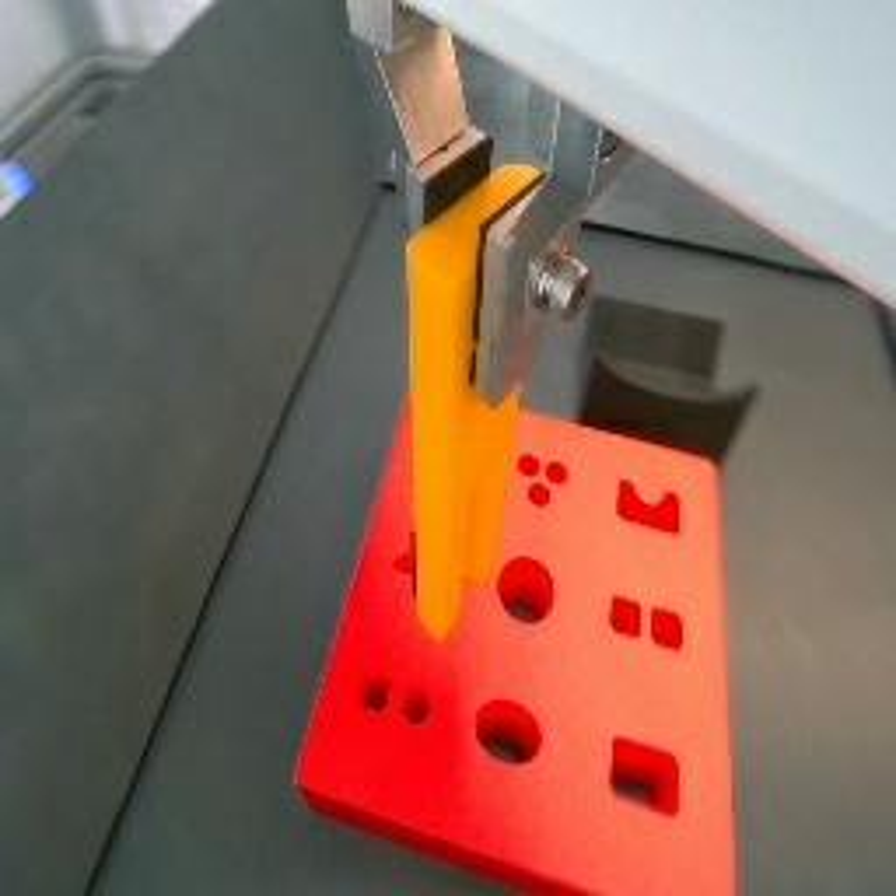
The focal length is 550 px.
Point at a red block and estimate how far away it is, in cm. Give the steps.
Pixel: (572, 729)
Edges: (334, 654), (722, 654)
Span in pixels = 722 - 334 = 388 px
True span ≈ 23.3 cm
Distance = focal length × true span / span in pixels = 550 × 23.3 / 388 = 33.0 cm
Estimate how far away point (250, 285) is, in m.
0.470
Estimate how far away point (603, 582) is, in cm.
35.0
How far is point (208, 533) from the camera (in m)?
0.401
